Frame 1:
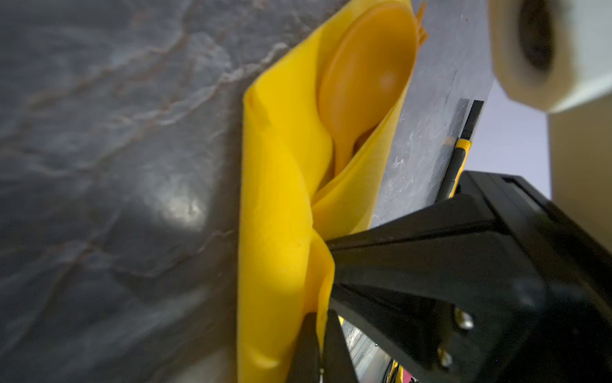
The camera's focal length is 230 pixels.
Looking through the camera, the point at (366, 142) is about 9.8 centimetres away.
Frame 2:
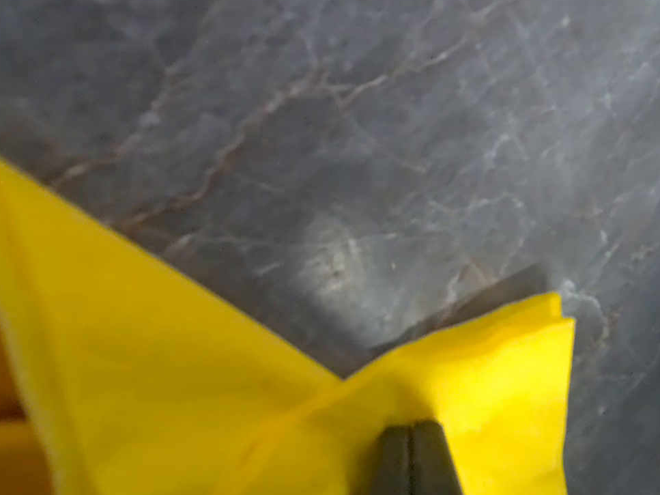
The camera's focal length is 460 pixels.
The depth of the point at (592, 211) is 9.7 centimetres.
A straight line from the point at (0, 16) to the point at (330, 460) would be 7.9 centimetres long.
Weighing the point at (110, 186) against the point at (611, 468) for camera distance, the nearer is the point at (110, 186).
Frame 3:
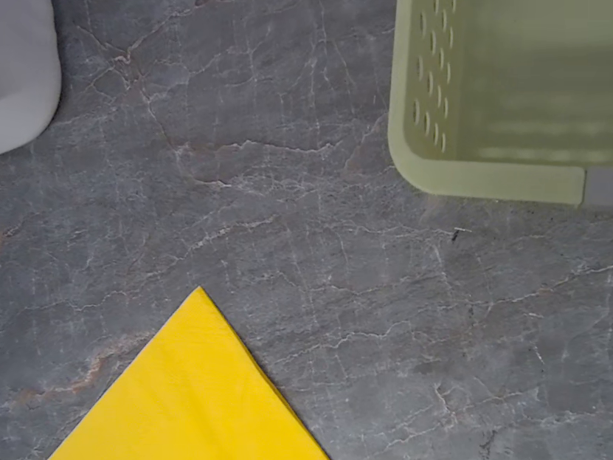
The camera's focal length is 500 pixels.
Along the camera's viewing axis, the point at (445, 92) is 22.3 centimetres out.
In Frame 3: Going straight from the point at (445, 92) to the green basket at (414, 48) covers 5.2 centimetres.
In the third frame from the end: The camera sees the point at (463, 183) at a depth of 10.7 centimetres.
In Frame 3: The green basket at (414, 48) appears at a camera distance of 17.7 centimetres.
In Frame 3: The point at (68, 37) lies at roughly 35.6 centimetres from the camera.
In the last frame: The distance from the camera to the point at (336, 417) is 26.3 centimetres.
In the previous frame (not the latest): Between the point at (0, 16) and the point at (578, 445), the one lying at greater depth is the point at (578, 445).
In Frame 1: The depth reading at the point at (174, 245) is 6.4 centimetres.
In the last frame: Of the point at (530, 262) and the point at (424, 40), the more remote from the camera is the point at (530, 262).
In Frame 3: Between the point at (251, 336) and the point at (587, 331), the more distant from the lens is the point at (251, 336).
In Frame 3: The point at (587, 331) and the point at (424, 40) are 14.1 centimetres apart.
